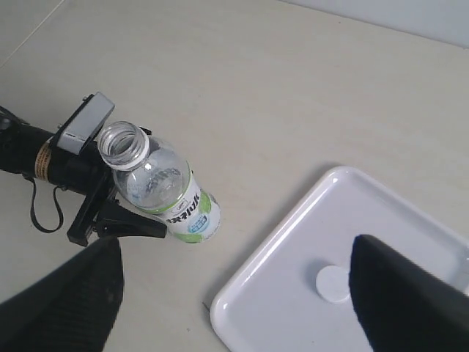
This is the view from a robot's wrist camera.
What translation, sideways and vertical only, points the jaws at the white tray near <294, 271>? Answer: You'd go 7.5 cm right and 20.2 cm down.
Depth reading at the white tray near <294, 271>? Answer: About 43.5 cm.
